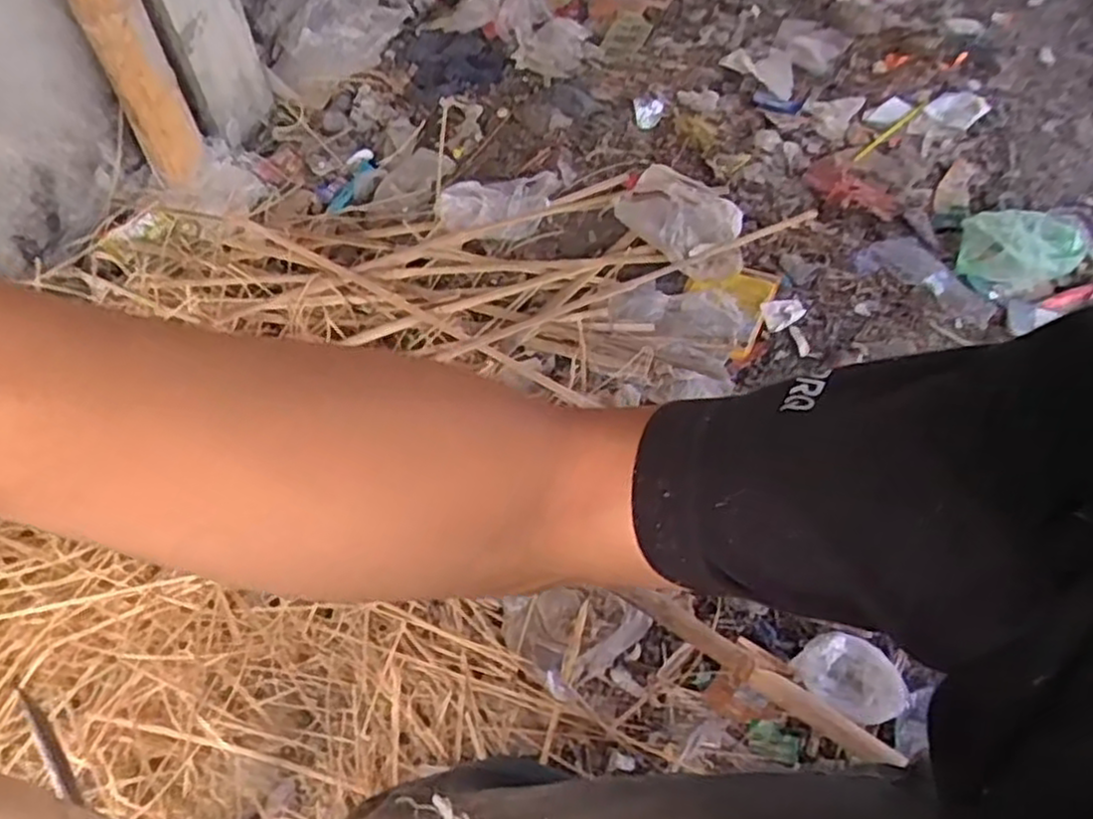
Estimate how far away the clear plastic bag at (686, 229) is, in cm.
122.0
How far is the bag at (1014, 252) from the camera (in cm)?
114.9
